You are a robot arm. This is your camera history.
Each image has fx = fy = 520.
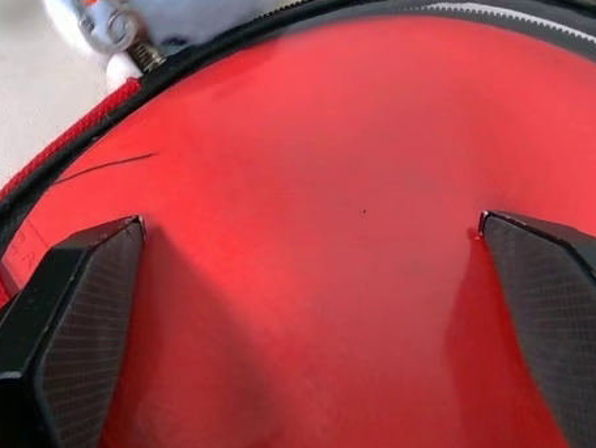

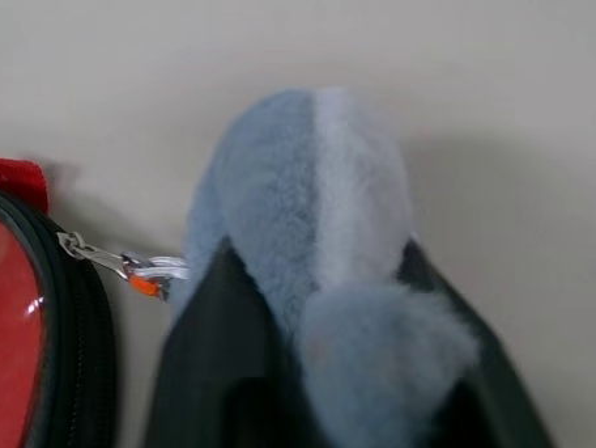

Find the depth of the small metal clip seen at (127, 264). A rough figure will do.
Approx. 14cm
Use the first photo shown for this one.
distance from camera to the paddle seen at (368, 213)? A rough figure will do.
Approx. 11cm
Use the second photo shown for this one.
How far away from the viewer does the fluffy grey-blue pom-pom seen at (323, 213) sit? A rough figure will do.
Approx. 7cm
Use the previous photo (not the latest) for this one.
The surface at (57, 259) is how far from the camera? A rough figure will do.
Approx. 7cm
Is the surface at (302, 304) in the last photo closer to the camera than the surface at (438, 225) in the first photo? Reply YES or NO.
YES
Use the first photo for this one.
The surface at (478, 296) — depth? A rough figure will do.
Approx. 10cm
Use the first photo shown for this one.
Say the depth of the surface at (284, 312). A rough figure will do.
Approx. 10cm
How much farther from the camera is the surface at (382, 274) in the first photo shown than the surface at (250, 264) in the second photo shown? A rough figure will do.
3cm
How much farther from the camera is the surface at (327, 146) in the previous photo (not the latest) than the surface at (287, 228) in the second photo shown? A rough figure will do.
4cm
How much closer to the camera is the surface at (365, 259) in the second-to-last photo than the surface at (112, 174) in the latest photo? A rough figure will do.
6cm
